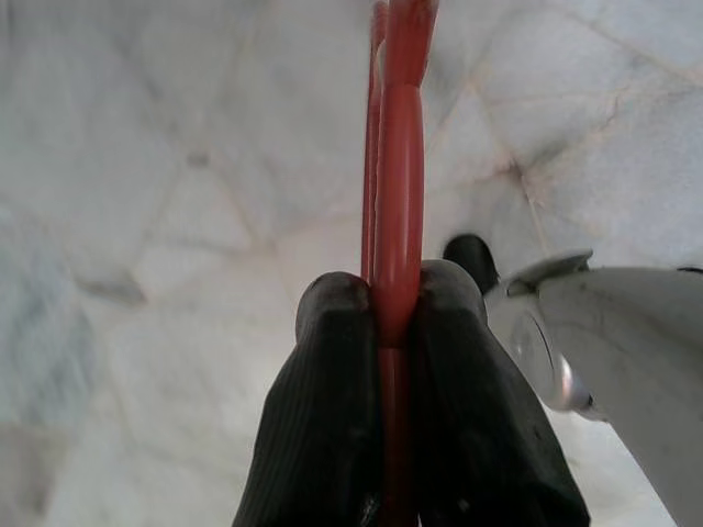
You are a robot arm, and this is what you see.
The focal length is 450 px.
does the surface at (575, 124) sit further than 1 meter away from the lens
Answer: no
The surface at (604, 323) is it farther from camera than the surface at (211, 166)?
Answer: no
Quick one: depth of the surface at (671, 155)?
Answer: 0.598 meters
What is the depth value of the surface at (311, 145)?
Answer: 0.650 meters
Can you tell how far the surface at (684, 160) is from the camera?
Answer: 0.597 meters
